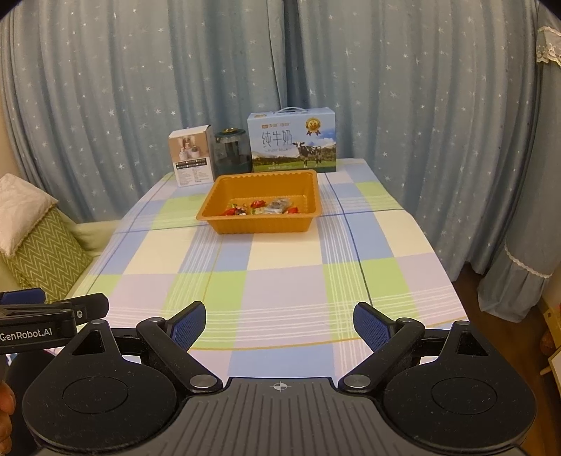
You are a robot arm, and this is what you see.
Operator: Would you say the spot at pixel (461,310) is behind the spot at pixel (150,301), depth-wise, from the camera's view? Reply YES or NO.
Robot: NO
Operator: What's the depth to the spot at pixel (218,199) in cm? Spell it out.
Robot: sixty-six centimetres
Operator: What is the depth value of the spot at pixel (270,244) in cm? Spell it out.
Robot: fifty-six centimetres
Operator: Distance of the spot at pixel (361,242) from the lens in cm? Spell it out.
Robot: fifty-four centimetres
